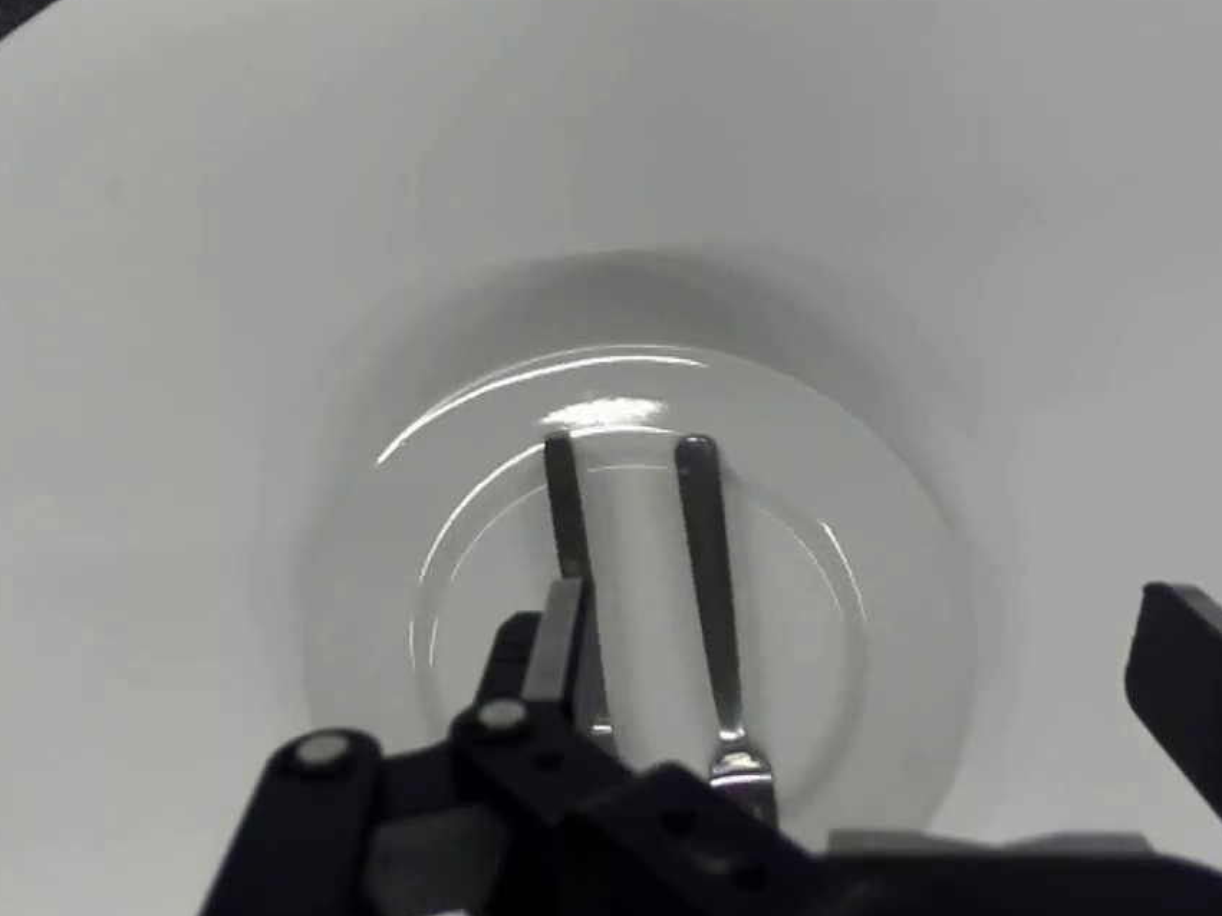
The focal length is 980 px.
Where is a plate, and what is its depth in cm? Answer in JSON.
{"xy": [432, 562], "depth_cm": 37.9}
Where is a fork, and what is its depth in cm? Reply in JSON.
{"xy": [740, 765], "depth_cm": 39.4}
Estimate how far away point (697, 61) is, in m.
0.343
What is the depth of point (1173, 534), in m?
0.375
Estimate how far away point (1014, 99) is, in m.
0.342
